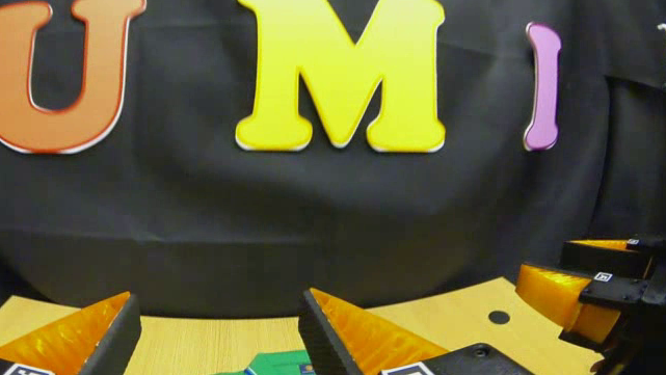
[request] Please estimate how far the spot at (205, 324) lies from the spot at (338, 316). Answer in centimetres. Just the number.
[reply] 47.6
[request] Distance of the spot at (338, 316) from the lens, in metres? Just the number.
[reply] 0.123
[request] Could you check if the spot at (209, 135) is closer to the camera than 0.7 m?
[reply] yes
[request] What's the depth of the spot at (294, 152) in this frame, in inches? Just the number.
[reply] 18.6
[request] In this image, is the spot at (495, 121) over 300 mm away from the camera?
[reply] yes
